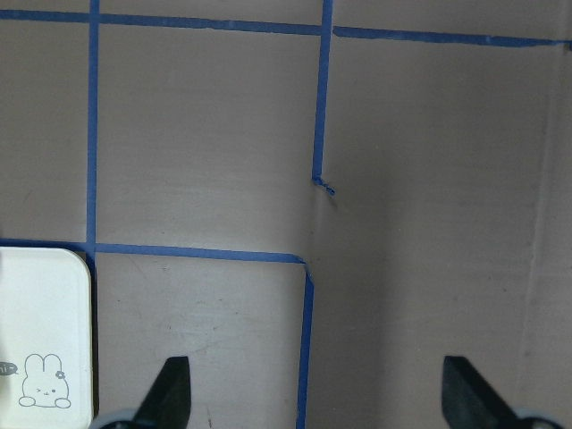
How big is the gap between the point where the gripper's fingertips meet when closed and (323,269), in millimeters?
290

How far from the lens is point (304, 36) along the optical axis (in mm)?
426

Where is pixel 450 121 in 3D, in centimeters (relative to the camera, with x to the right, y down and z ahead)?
(16.9, -9.6, 43.3)

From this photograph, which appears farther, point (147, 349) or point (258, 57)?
point (147, 349)

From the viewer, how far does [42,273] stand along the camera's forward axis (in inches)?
17.72

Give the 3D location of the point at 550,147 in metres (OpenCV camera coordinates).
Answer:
(0.276, -0.071, 0.435)

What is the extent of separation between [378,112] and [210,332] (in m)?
0.299

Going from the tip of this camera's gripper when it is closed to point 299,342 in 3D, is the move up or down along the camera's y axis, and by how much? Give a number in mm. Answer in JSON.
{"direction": "down", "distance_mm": 84}

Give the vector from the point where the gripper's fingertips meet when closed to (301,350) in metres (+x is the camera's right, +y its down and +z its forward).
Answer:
(0.001, 0.093, 0.298)

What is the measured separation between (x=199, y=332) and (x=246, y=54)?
11.87 inches

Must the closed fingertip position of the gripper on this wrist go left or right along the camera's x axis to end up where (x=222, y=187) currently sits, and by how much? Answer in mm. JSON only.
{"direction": "left", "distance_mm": 83}

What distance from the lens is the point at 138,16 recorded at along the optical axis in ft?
1.394

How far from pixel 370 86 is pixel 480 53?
0.118 meters

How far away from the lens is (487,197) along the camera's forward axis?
1.444ft

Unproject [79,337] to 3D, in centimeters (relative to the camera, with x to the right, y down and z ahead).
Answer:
(-23.3, 13.7, 45.7)

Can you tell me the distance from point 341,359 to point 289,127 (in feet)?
0.856

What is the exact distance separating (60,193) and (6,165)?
6.4 cm

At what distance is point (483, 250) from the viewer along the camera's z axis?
446 millimetres

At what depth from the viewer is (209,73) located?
0.430m

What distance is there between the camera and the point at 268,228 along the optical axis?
0.445 meters

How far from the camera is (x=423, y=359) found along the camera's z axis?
458 mm

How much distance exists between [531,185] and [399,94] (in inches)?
6.72

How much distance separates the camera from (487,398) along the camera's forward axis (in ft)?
0.382
